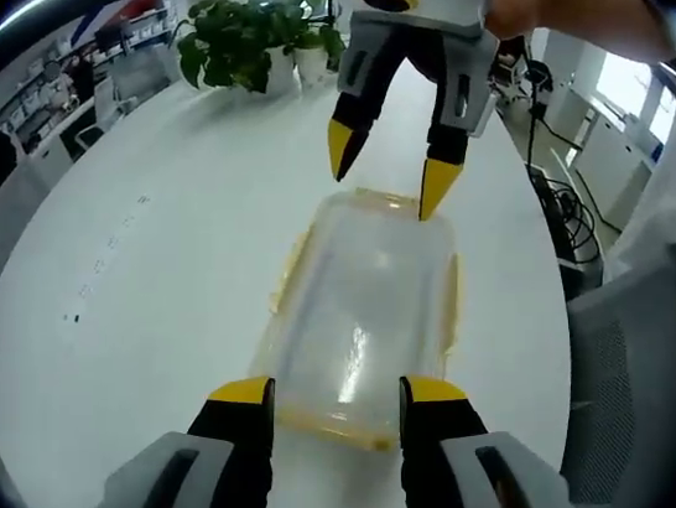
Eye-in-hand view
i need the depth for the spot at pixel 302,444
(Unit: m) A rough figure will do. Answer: roughly 0.16 m
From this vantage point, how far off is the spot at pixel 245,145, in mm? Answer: roughly 399 mm
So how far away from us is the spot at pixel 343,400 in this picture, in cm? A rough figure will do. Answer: roughly 19 cm
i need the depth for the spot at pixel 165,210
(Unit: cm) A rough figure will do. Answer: roughly 32 cm
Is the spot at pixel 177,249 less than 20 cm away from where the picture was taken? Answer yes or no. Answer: no
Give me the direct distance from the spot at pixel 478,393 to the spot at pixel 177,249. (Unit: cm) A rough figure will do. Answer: roughly 35 cm
